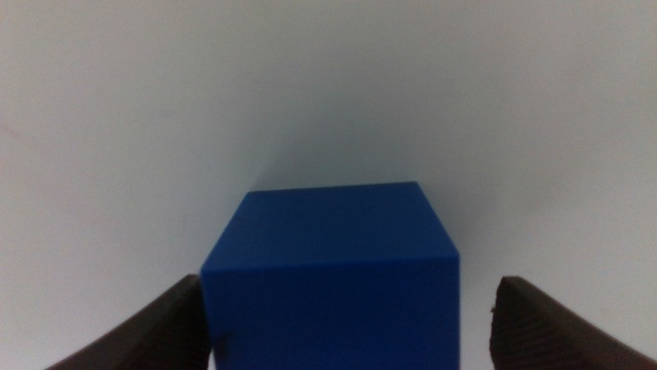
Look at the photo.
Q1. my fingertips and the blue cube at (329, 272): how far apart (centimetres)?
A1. 3.1 centimetres

